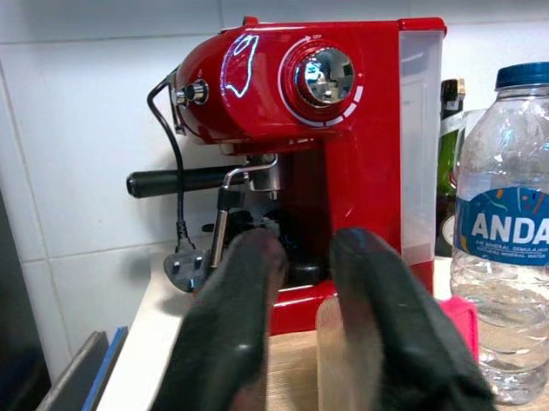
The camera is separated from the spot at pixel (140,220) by 463 millimetres.
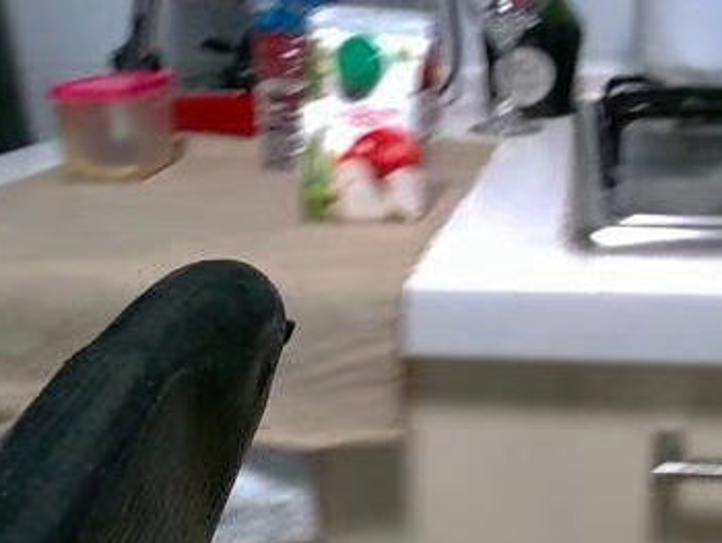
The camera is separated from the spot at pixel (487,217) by 455 millimetres.
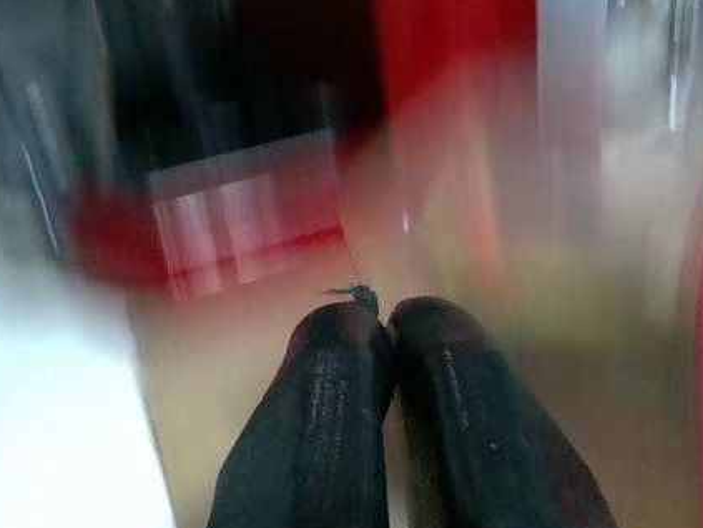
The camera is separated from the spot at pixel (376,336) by 85 millimetres.
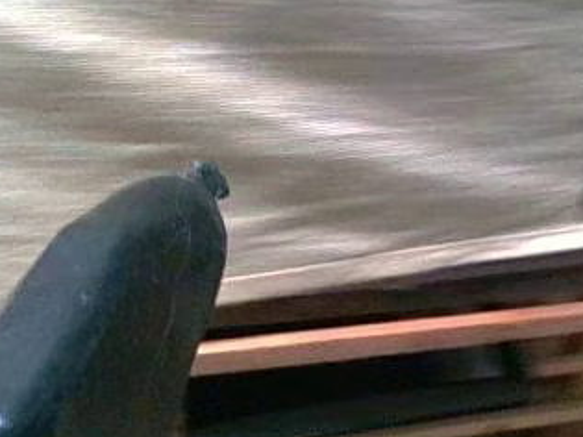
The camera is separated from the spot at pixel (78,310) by 69 millimetres.
